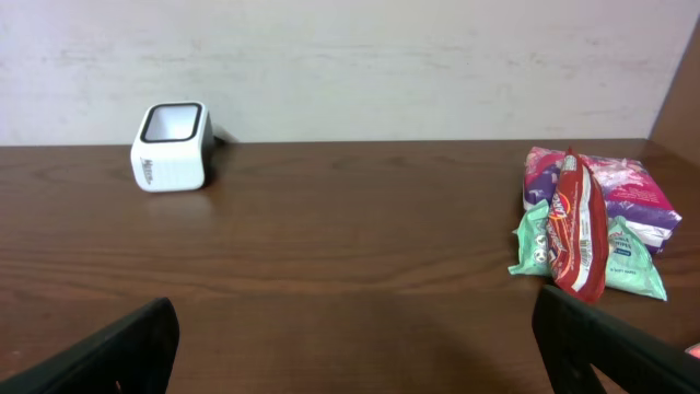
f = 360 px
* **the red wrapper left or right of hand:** right
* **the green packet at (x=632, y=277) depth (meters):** 0.30
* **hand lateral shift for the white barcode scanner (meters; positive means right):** -0.22
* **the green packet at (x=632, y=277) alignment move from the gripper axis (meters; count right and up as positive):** [0.25, -0.12]
